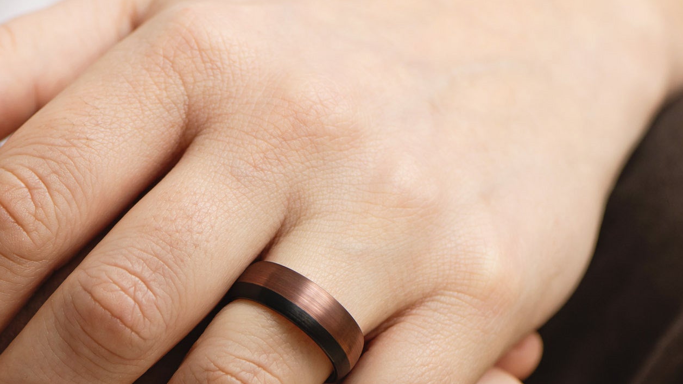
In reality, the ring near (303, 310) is 0.7 cm wide.
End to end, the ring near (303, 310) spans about 2.2 cm.
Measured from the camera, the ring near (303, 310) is 16.7 cm away.
